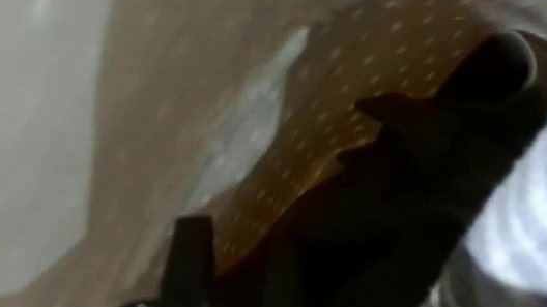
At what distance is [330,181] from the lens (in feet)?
1.062

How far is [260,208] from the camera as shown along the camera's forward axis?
293 millimetres

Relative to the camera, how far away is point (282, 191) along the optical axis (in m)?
0.301

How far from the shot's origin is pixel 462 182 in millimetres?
292

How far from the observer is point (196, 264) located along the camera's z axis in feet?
0.442

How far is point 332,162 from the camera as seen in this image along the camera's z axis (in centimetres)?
32.3

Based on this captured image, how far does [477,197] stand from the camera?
287 mm

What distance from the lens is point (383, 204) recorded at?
30.7 centimetres
